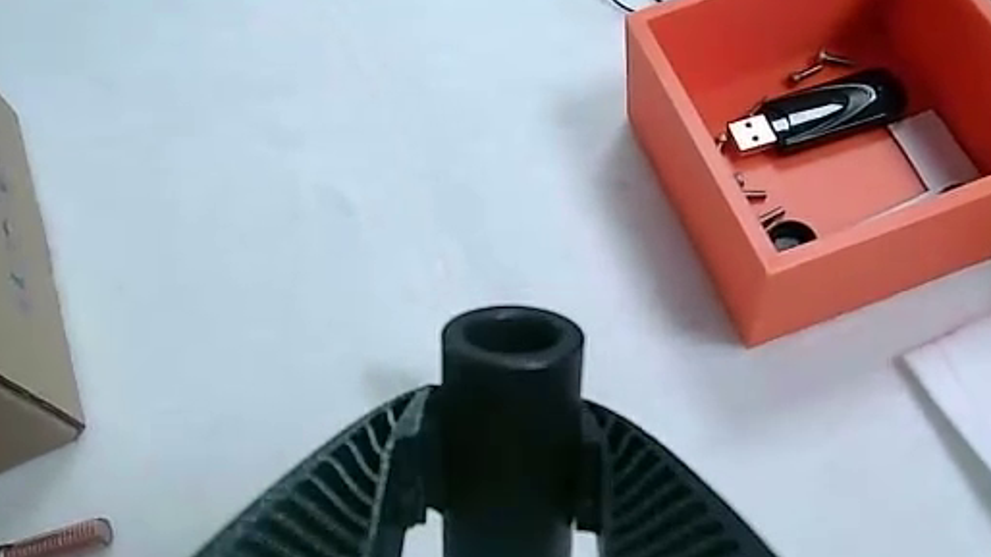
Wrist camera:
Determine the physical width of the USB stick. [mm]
approximately 19 millimeters
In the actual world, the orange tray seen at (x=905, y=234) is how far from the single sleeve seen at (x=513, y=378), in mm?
approximately 156 millimeters
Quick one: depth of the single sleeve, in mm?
approximately 121 millimeters
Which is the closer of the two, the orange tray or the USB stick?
the orange tray
